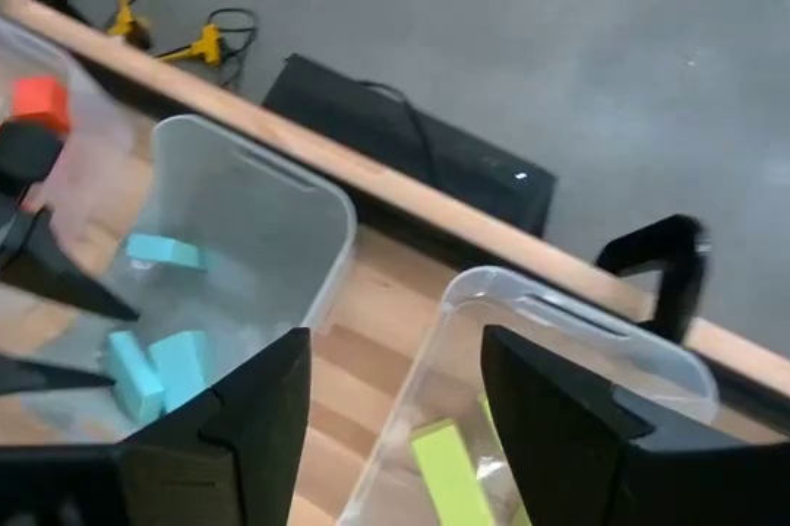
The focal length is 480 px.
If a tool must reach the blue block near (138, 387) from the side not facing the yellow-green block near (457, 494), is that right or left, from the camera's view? left
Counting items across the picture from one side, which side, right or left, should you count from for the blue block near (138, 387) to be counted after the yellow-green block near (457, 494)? right
